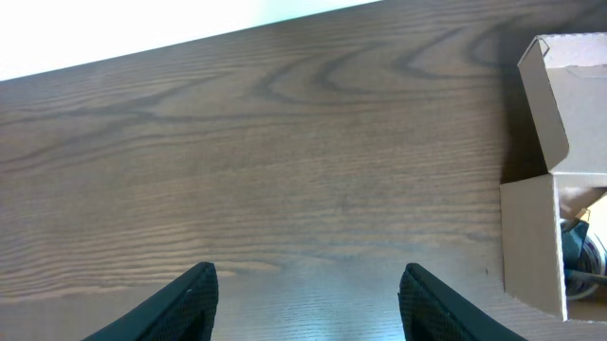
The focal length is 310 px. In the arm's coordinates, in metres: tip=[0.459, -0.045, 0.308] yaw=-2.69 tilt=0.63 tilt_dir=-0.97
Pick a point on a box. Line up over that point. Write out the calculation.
Box: pixel (563, 62)
Spot straight below the gripper: (330, 236)
Offset right in the picture ~ 0.253 m
Offset up in the picture ~ 0.191 m
Picture right, in the arm's axes = (cos(yaw), sin(yaw)) = (cos(-2.69), sin(-2.69)) = (-0.900, -0.436)
Picture up, in the arm's axes = (-sin(yaw), cos(yaw)) = (0.436, -0.900)
Move = offset right * picture right + offset up * picture up = 0.253 * (-0.900, -0.436) + 0.191 * (0.436, -0.900) = (-0.144, -0.282) m
Goal = tip + move = (0.459, -0.045) + (-0.144, -0.282) = (0.315, -0.327) m
Length of the move = sqrt((-0.144)**2 + (-0.282)**2) = 0.317 m
Lined up before the move (within 0.02 m)? 0.317 >= 0.02, so no
